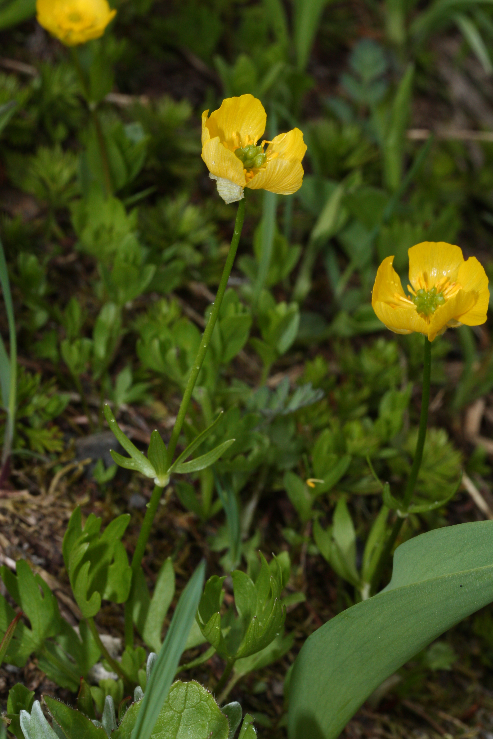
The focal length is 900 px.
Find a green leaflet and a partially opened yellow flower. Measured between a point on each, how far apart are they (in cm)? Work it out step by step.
Green leaflet: at (97, 561), depth ≈ 22.7 cm
Partially opened yellow flower: at (432, 291), depth ≈ 22.6 cm
Offset in the image plane ≈ 10.9 cm
Depth offset = 22.7 - 22.6 = 0.1 cm
Straight-line distance = √(offset in the image plane² + depth offset²) = √(10.9² + 0.1²) = 10.9 cm
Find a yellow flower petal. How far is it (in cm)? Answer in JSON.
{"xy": [238, 120], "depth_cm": 22.1}
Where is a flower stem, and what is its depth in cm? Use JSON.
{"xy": [207, 331], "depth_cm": 20.7}
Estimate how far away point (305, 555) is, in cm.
29.5
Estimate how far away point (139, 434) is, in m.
0.301
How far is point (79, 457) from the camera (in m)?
0.290
